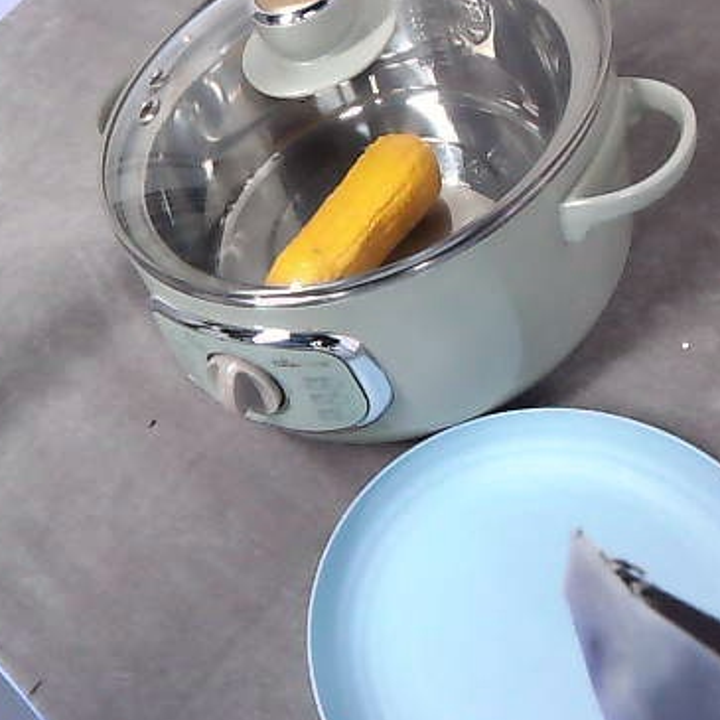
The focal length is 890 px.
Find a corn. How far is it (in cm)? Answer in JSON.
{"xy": [387, 188], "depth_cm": 43.8}
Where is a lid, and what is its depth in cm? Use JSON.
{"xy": [462, 40], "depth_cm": 46.5}
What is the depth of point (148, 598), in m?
0.462
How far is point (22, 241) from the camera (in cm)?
66.0
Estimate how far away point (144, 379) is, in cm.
54.5
